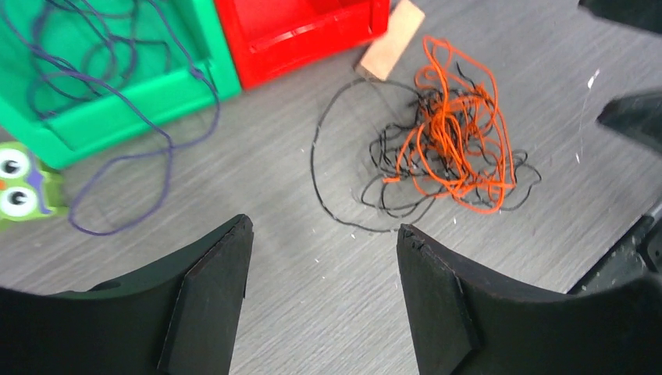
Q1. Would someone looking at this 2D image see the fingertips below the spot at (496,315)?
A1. No.

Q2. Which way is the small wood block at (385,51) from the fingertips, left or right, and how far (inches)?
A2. About 1.9in right, I think.

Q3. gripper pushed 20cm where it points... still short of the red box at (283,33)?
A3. no

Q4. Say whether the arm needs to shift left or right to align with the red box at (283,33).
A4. From what I can see, left.

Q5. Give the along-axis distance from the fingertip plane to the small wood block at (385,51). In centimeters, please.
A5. 17.8cm.

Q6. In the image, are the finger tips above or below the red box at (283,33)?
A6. The finger tips appear below the red box at (283,33) in the image.

